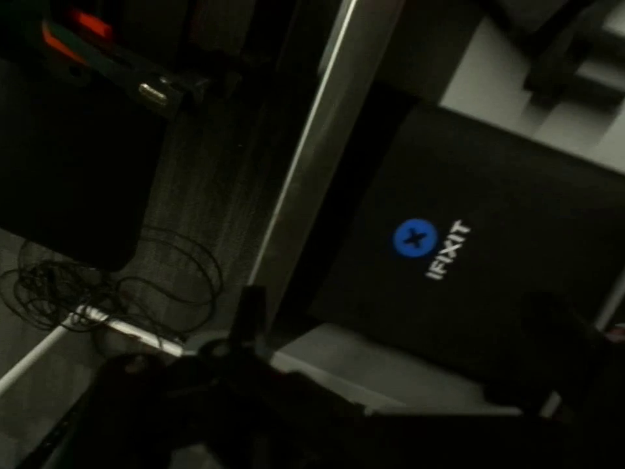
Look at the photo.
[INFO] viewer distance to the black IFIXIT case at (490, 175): 237 millimetres
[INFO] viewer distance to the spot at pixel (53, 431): 1356 millimetres
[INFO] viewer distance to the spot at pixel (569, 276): 251 millimetres
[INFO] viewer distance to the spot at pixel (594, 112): 241 millimetres
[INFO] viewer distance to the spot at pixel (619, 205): 238 millimetres
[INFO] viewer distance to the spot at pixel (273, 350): 268 millimetres
